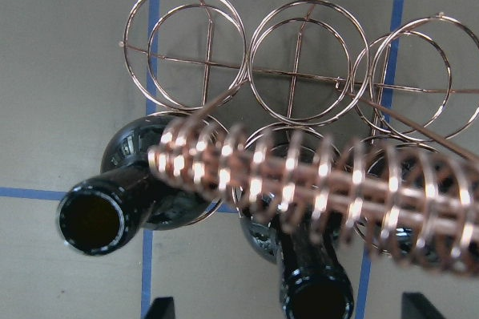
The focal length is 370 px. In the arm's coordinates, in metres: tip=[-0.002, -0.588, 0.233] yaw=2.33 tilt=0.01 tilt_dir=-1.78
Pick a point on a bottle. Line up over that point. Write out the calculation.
Bottle: at (104, 210)
Going straight down, the gripper lands at: (285, 300)
Gap right in the image ≈ -0.066 m
Gap up in the image ≈ 0.046 m
Image right, in the arm's axes = (cos(yaw), sin(yaw)) = (cos(2.33), sin(2.33)) = (-0.688, 0.725)
Image up, in the arm's axes = (-sin(yaw), cos(yaw)) = (-0.725, -0.688)
Move = gap right × image right + gap up × image up = -0.066 × (-0.688, 0.725) + 0.046 × (-0.725, -0.688) = (0.012, -0.079) m
Target = tip + move = (-0.002, -0.588) + (0.012, -0.079) = (0.010, -0.667) m
Length of the move = √(0.012² + (-0.079)²) = 0.080 m
Lined up to begin with (within 0.02 m)? 0.080 ≥ 0.02, so no
